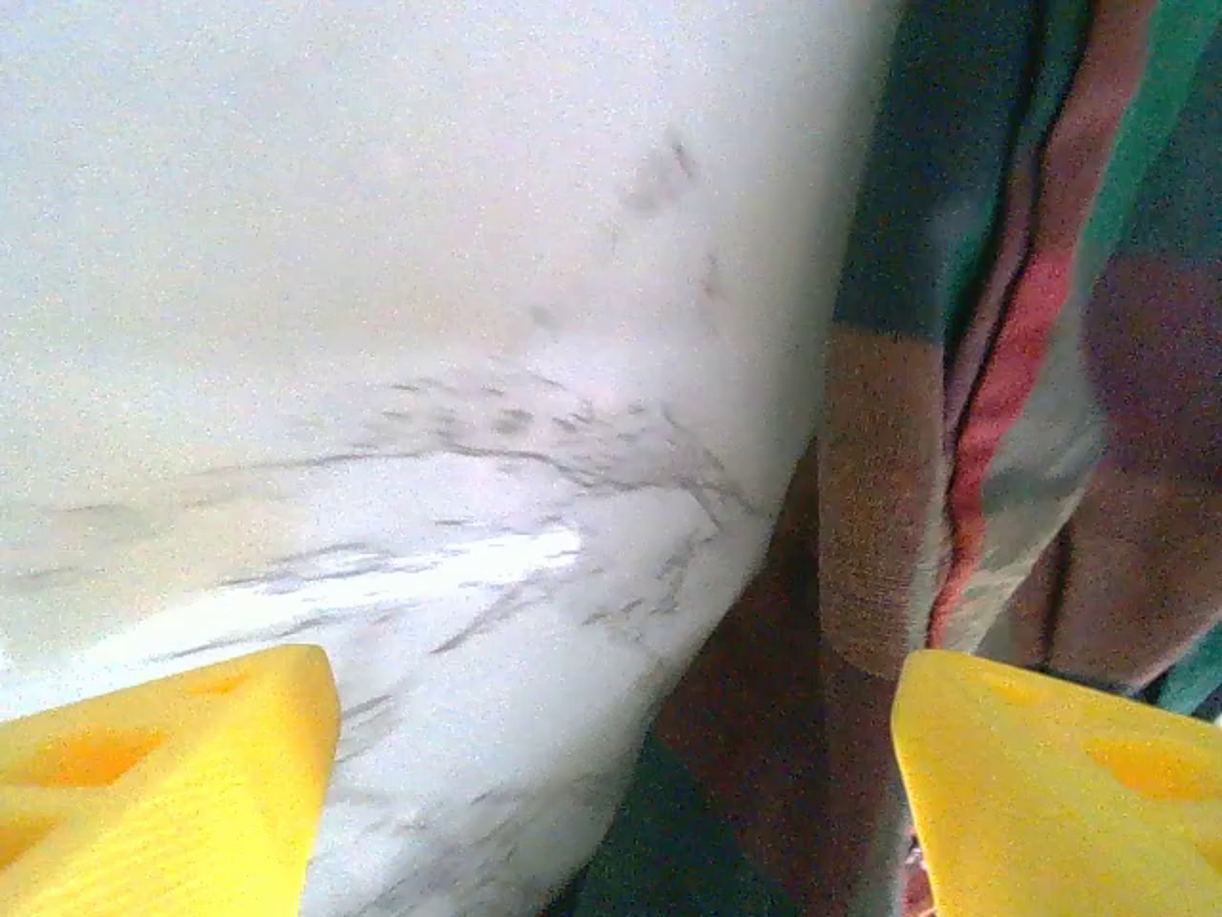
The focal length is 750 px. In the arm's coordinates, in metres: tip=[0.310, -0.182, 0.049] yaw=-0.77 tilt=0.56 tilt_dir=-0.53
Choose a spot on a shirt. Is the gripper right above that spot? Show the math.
Shirt: at (1012, 383)
Going straight down, the gripper lands at: (498, 557)
Offset right in the picture ≈ 0.082 m
Offset up in the picture ≈ 0.027 m
Picture right, in the arm's axes = (cos(yaw), sin(yaw)) = (cos(-0.77), sin(-0.77)) = (0.718, -0.696)
Picture up, in the arm's axes = (-sin(yaw), cos(yaw)) = (0.696, 0.718)
Move = offset right × picture right + offset up × picture up = 0.082 × (0.718, -0.696) + 0.027 × (0.696, 0.718) = (0.078, -0.038) m
Goal = tip + move = (0.310, -0.182) + (0.078, -0.038) = (0.388, -0.220) m
Distance to move = √(0.078² + (-0.038)²) = 0.087 m
Lined up (within 0.02 m)? 0.087 ≥ 0.02, so no
